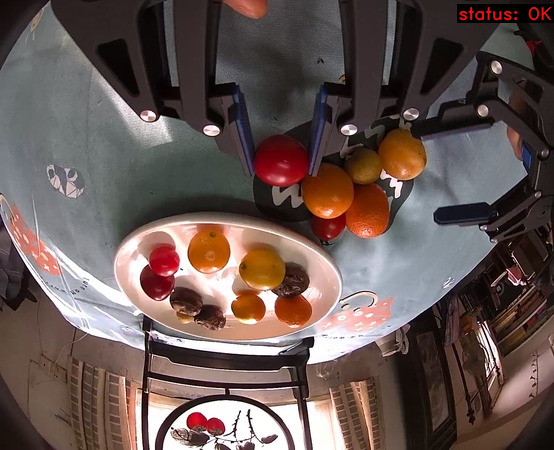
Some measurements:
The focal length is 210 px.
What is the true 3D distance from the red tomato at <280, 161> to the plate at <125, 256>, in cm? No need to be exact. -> 17 cm
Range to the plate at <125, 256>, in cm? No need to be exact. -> 16 cm
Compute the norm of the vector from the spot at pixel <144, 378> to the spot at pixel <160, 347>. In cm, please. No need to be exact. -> 8 cm
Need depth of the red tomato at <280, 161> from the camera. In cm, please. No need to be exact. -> 11 cm
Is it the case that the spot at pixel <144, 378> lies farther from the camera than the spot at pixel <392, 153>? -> yes
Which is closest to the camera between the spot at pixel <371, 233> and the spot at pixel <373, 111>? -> the spot at pixel <373, 111>
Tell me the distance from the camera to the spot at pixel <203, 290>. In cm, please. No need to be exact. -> 24 cm
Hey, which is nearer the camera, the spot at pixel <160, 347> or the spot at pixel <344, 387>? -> the spot at pixel <160, 347>
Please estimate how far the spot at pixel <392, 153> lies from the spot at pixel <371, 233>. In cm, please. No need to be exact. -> 6 cm
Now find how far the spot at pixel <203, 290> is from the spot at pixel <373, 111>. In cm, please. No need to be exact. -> 25 cm
